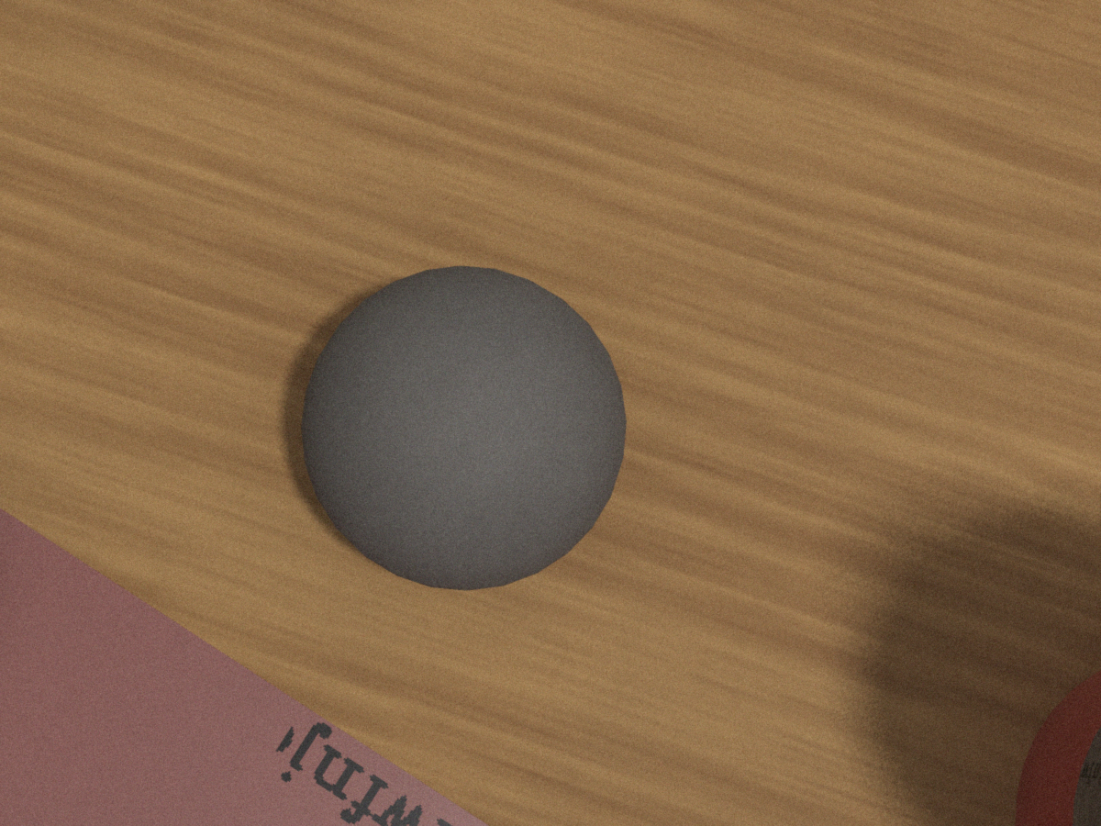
- Distance, the ball at (463, 428) to pixel (726, 447)?
- 3.4 inches.
- Pixel (1044, 816) from pixel (1006, 669), distance?
- 1.5 inches.
- If I'm looking through this camera, how far away is pixel (505, 594)?
- 14.5 inches.
- Relative to the ball at (463, 428), how far back does pixel (726, 447) sit?
- 2.6 inches.
